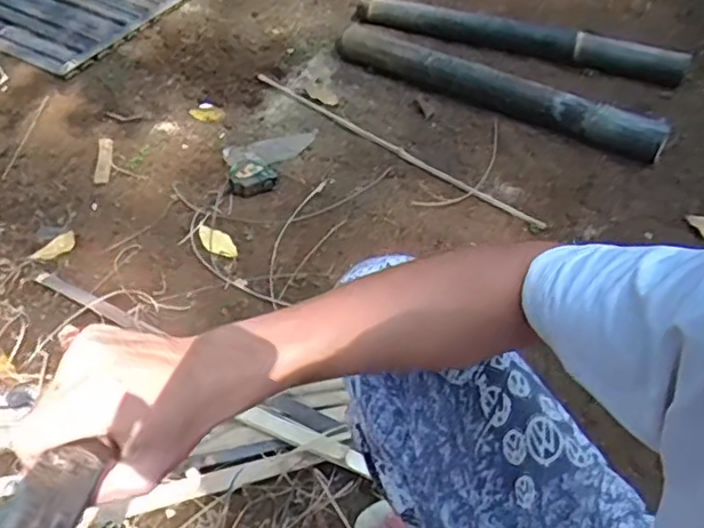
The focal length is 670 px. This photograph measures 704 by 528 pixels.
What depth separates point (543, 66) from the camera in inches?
59.00

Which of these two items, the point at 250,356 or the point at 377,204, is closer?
the point at 250,356

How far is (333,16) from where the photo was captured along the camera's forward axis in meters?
1.64

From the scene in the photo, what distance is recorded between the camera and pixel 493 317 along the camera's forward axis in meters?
0.44

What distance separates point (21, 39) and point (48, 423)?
162.1 cm

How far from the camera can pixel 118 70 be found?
5.063ft

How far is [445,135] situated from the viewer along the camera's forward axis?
1360 mm

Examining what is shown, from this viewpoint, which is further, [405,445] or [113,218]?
[113,218]

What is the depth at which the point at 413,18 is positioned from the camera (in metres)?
1.60

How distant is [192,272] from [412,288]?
2.436 feet

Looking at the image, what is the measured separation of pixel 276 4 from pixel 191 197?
75.8cm

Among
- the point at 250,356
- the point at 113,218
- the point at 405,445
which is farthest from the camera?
the point at 113,218

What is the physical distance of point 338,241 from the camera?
116.2 cm

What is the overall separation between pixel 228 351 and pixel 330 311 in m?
0.07

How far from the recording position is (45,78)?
1517mm

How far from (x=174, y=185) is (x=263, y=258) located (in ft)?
0.89

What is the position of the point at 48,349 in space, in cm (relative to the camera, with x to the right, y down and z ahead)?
(-46.5, 13.1, 102.3)

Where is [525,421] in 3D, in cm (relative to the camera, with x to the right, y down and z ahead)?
(13.6, 12.4, 52.5)

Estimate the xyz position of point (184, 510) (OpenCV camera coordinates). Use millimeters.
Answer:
(-214, 314, 851)

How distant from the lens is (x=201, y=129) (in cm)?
138.9

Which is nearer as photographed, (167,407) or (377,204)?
(167,407)

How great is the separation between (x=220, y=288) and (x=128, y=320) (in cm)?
15.1

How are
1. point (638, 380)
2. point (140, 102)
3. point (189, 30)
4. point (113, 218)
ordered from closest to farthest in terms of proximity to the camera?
point (638, 380) < point (113, 218) < point (140, 102) < point (189, 30)
